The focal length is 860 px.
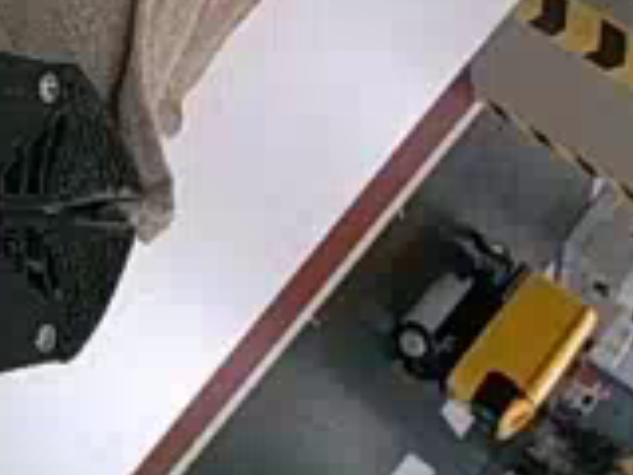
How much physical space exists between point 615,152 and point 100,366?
2.398 metres

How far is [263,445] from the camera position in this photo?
3.704 m

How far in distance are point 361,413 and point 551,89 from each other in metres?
2.569

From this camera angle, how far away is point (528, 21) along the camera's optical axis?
232.7 cm

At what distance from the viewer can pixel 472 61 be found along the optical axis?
283.4 cm

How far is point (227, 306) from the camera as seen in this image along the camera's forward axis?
1.954 feet

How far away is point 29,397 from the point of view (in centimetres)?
48.2

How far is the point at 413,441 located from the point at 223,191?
6.070m

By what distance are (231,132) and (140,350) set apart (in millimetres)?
153

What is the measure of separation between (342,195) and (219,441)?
279.1 cm

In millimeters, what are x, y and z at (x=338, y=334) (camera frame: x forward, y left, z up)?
(3636, -101, -403)

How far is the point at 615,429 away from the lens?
44.016 ft

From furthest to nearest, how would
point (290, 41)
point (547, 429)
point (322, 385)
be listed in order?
1. point (547, 429)
2. point (322, 385)
3. point (290, 41)

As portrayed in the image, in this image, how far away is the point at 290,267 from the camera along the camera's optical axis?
634mm

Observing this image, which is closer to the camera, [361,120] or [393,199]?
[361,120]

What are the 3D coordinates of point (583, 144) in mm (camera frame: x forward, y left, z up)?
(2738, -880, 306)

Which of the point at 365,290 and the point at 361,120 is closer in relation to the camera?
the point at 361,120

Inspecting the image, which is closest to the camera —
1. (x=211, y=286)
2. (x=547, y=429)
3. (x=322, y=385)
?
(x=211, y=286)

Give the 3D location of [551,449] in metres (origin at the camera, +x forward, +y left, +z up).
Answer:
(13.777, -3.852, -3.453)

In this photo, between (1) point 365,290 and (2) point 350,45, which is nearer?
(2) point 350,45

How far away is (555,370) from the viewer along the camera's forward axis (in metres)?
3.956

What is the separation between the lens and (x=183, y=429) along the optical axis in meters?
2.952

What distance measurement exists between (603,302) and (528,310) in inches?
158.47
